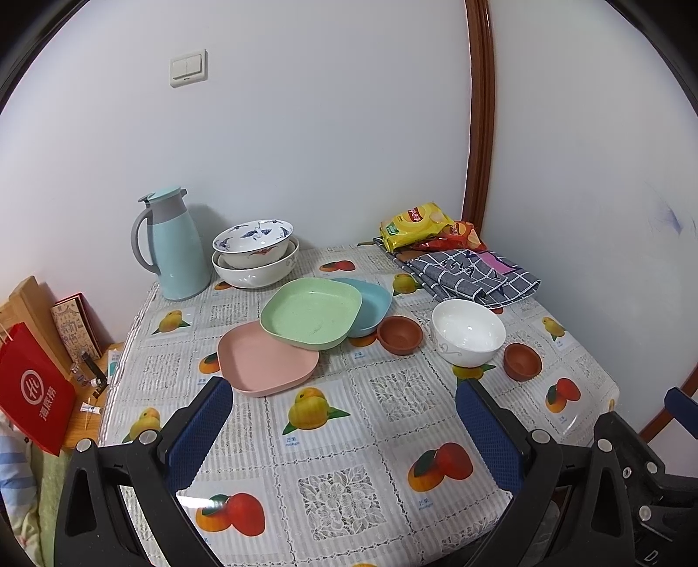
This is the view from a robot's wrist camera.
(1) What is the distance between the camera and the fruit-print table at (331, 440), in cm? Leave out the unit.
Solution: 29.1
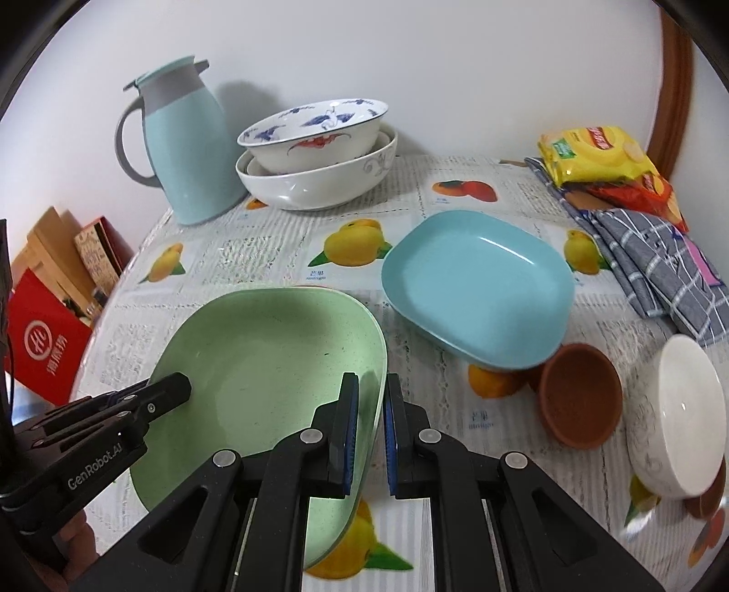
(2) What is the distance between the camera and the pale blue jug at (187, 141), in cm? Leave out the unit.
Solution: 24.4
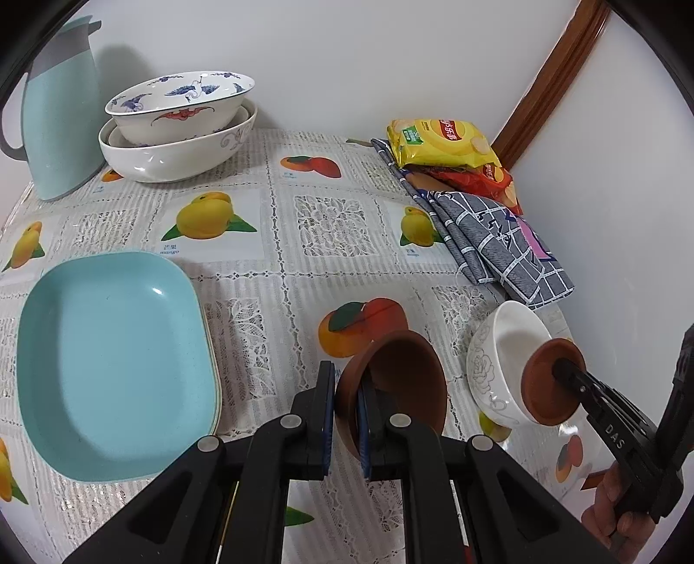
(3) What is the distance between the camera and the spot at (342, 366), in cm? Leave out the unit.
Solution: 19.6
